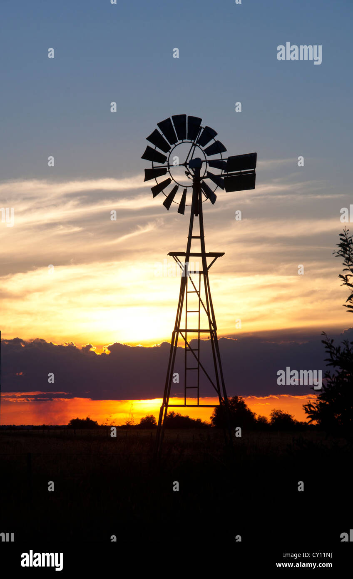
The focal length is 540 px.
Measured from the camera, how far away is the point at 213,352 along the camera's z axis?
1841 cm

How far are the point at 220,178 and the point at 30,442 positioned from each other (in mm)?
26306

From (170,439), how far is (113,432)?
16.4ft

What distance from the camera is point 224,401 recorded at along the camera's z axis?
60.0 feet

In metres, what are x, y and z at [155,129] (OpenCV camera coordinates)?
(-0.73, -5.66, 19.06)

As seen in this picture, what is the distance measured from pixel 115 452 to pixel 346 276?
1146 cm

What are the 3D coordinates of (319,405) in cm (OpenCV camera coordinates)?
(327, 266, 1232)

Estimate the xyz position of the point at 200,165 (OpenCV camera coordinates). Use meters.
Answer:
(0.85, -4.39, 19.12)

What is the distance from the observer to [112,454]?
1877 cm

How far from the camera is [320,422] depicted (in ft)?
40.1

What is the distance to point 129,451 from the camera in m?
19.2

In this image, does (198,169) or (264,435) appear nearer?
(198,169)

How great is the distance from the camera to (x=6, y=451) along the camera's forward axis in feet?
92.3

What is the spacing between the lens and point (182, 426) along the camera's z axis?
5516cm

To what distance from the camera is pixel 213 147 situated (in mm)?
19062

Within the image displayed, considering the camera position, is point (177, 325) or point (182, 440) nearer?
point (177, 325)
